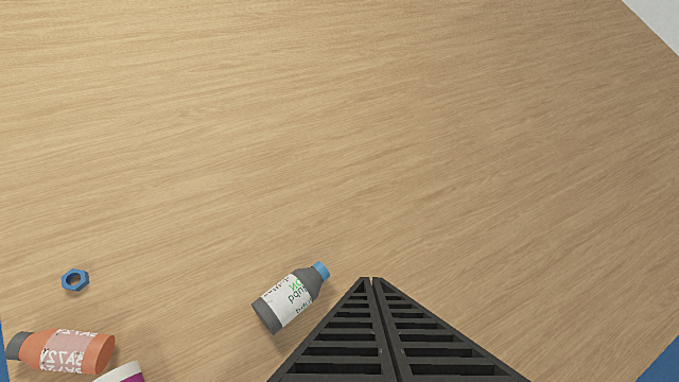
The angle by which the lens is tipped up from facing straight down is 30°.
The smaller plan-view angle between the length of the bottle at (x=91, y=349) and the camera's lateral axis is 6°.
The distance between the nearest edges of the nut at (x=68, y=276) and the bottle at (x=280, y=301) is 0.22 m.
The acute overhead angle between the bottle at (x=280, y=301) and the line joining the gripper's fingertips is 42°.
